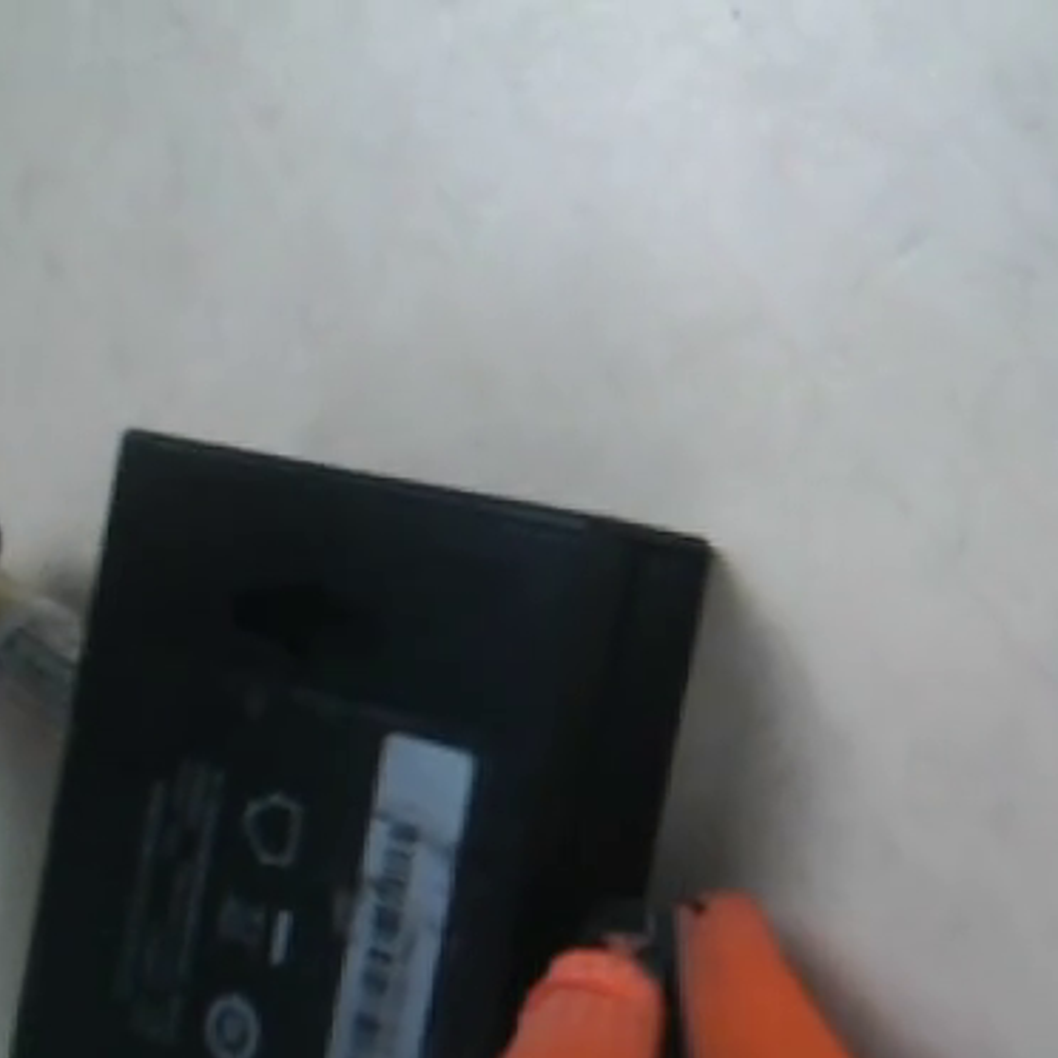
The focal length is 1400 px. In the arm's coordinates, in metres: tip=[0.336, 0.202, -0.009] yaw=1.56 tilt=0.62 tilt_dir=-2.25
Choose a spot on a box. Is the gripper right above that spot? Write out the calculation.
Box: pixel (322, 883)
Where the gripper would land: (726, 977)
Error right in the picture ≈ -0.023 m
Error up in the picture ≈ 0.010 m
Picture right, in the arm's axes = (cos(yaw), sin(yaw)) = (cos(1.56), sin(1.56)) = (0.011, 1.000)
Picture up, in the arm's axes = (-sin(yaw), cos(yaw)) = (-1.000, 0.011)
Move = error right × picture right + error up × picture up = -0.023 × (0.011, 1.000) + 0.010 × (-1.000, 0.011) = (-0.010, -0.023) m
New position = tip + move = (0.336, 0.202) + (-0.010, -0.023) = (0.326, 0.179) m
Distance to move = √((-0.010)² + (-0.023)²) = 0.025 m
Lined up (within 0.02 m)? 0.025 ≥ 0.02, so no
